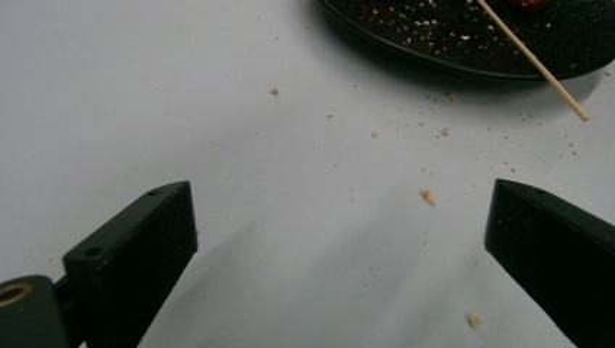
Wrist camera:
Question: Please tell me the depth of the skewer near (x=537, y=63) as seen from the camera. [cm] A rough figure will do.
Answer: 16 cm

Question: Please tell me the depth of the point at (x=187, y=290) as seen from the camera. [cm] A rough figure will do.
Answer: 11 cm

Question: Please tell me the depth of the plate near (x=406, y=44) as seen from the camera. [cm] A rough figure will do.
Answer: 17 cm

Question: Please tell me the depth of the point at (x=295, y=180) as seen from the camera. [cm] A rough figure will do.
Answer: 14 cm

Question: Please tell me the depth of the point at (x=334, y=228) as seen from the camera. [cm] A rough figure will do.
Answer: 13 cm

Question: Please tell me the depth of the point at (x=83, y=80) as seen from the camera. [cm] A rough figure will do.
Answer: 16 cm

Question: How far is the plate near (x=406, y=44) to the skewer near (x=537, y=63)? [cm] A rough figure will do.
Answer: 7 cm

